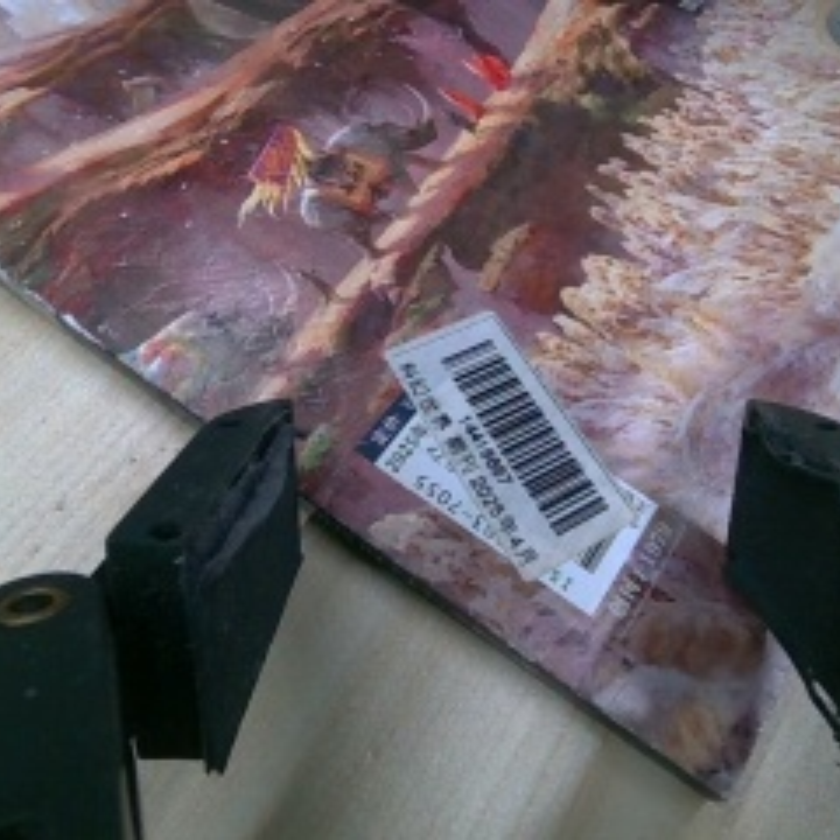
**Question:** What's the distance to the barcode sticker from the camera position (centimetres)? Just the number.
**Answer:** 11.1

**Question:** Longest side of the barcode sticker — how long (centimetres)? Just the number.
**Answer:** 4.0

